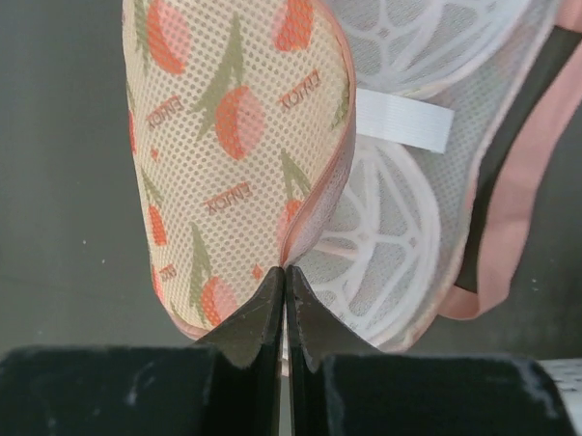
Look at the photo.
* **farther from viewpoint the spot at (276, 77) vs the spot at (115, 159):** The spot at (115, 159)
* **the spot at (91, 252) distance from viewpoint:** 11in
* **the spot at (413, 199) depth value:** 9in
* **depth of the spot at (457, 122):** 9in
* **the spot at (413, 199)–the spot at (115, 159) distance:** 8in
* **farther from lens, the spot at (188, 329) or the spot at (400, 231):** The spot at (400, 231)
